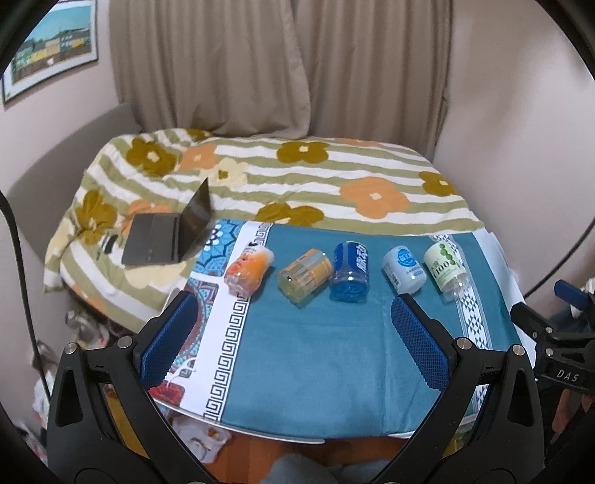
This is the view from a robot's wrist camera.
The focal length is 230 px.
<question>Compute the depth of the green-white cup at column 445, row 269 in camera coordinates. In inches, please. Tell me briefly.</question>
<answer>Roughly 13.9 in.</answer>
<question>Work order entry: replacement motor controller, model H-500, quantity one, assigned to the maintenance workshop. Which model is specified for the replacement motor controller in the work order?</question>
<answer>The model specified is H-500.</answer>
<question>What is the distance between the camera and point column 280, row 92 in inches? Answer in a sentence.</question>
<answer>It's about 46.7 in away.</answer>
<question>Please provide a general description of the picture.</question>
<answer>The picture shows a bedroom seen from behind a black gripper with blue pads, with a row of small containers on a cloth-covered table and a laptop on a floral-patterned bed behind it.</answer>
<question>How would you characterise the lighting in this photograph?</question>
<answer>Soft and fairly even indoor lighting.</answer>
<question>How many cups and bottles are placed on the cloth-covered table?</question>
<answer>There are five cups and bottles on the table.</answer>
